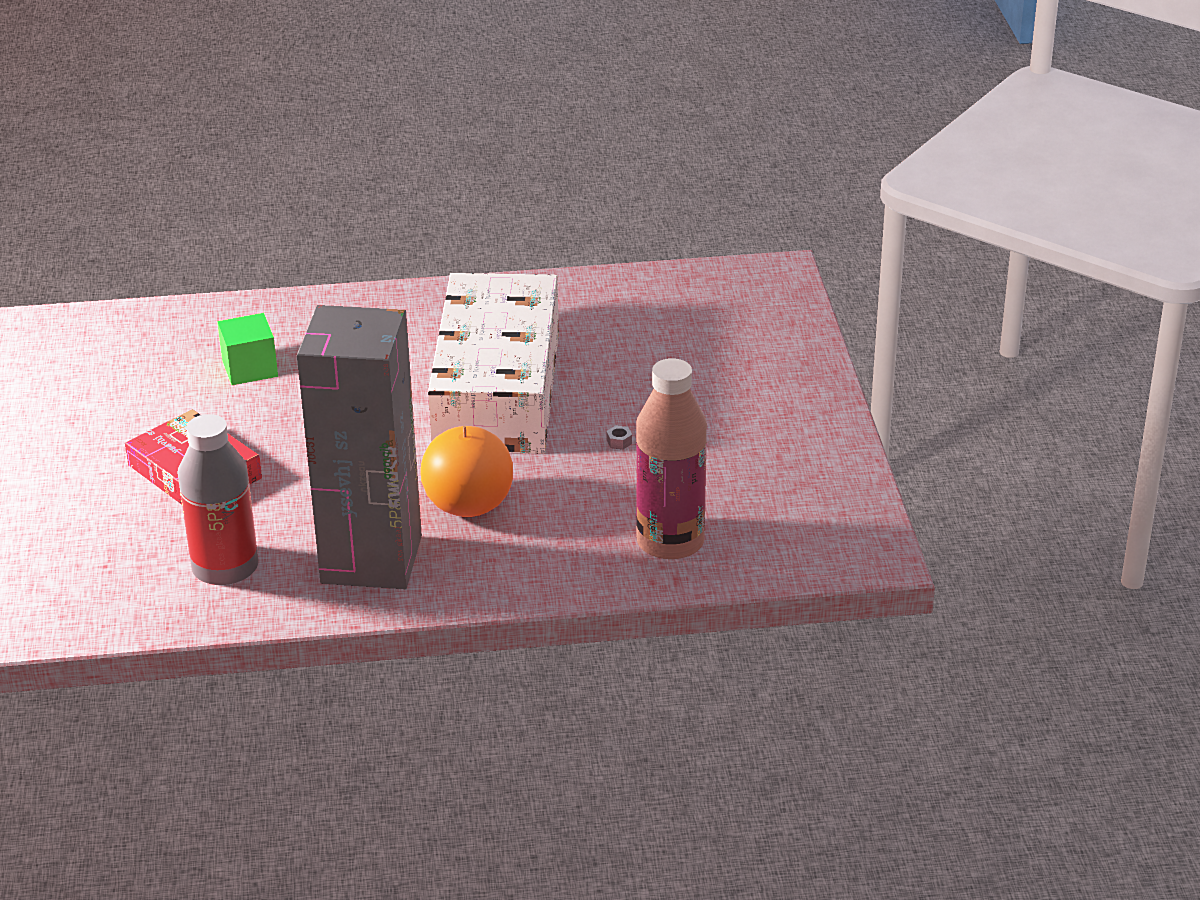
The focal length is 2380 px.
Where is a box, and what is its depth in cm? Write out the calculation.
Pixel: (497, 358)
Edges: (435, 352), (554, 366)
Span in the image = sqrt((554 - 435)^2 + (366 - 352)^2) = 120 px
Physical span: about 10.2 cm
Depth = focal length * physical span / span in the image = 2380 * 10.2 / 120 = 202.3 cm
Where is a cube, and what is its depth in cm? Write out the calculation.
Pixel: (247, 349)
Edges: (242, 317), (253, 380)
Span in the image = sqrt((253 - 242)^2 + (380 - 317)^2) = 64 px
Physical span: about 5.6 cm
Depth = focal length * physical span / span in the image = 2380 * 5.6 / 64 = 208.2 cm
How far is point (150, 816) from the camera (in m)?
2.736
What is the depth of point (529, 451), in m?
1.999
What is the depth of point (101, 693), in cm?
290.7
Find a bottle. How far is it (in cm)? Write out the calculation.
Pixel: (216, 505)
Edges: (182, 503), (250, 495)
Span in the image = sqrt((250 - 182)^2 + (503 - 495)^2) = 68 px
Physical span: about 5.2 cm
Depth = focal length * physical span / span in the image = 2380 * 5.2 / 68 = 182.0 cm
